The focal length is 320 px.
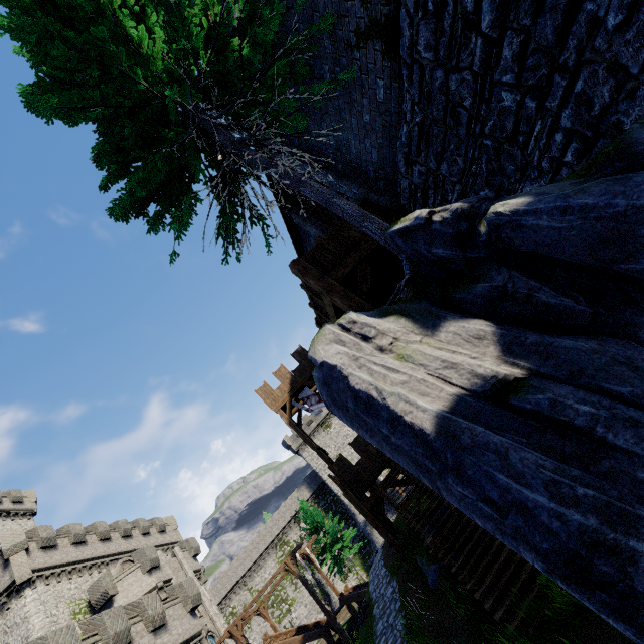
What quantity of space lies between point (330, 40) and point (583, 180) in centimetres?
636

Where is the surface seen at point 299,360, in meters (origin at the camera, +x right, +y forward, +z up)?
(-1.80, 25.64, -3.08)

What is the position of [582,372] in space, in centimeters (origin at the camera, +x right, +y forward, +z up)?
(193, 238, -38)

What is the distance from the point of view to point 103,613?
1647 centimetres

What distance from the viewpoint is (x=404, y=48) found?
5305 mm

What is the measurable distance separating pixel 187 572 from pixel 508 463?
133 feet

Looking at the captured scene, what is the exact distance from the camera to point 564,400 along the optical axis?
2.15m

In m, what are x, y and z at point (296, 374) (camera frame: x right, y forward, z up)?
(-1.99, 25.03, -4.11)

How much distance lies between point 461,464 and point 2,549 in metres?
36.6

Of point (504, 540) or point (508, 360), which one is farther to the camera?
point (508, 360)

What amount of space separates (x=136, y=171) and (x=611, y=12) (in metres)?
7.01

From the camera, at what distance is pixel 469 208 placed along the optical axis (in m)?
3.22

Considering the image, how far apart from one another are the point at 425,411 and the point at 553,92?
4.16 meters

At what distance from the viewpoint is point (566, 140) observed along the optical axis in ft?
13.3

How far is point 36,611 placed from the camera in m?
22.8

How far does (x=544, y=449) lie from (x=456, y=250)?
6.80 feet

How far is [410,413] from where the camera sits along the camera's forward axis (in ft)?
8.73

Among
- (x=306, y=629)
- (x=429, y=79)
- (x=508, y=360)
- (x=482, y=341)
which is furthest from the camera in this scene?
(x=306, y=629)

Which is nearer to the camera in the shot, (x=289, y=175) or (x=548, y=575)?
(x=548, y=575)

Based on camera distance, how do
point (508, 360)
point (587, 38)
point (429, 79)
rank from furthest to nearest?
point (429, 79) > point (587, 38) > point (508, 360)

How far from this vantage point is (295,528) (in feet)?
172

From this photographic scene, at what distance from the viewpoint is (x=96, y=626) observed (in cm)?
1623

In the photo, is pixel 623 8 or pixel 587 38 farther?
pixel 587 38
